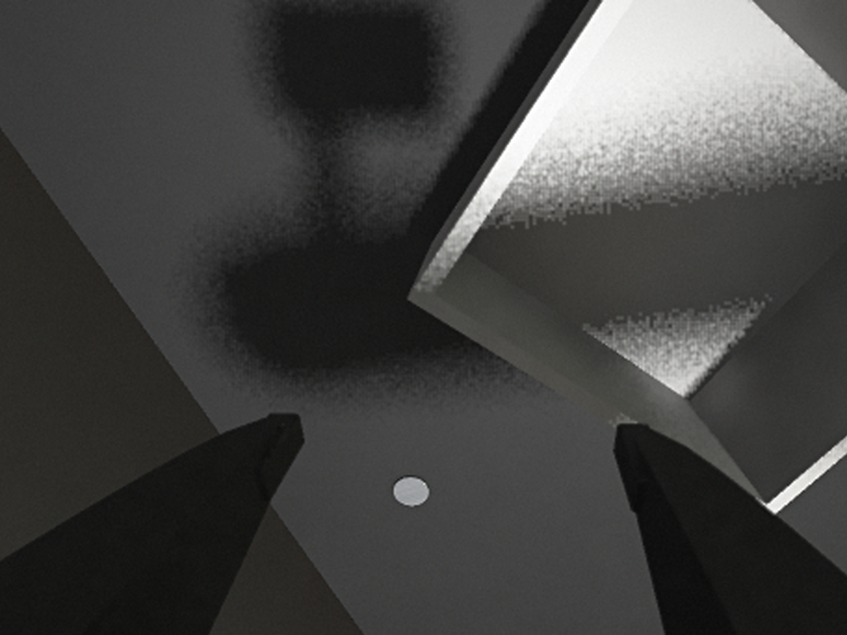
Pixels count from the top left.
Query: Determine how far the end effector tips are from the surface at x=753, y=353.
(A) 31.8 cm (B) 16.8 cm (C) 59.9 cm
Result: B
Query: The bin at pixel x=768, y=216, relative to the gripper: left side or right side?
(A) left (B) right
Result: B
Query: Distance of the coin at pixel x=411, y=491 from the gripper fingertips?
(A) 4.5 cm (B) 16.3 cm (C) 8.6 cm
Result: B
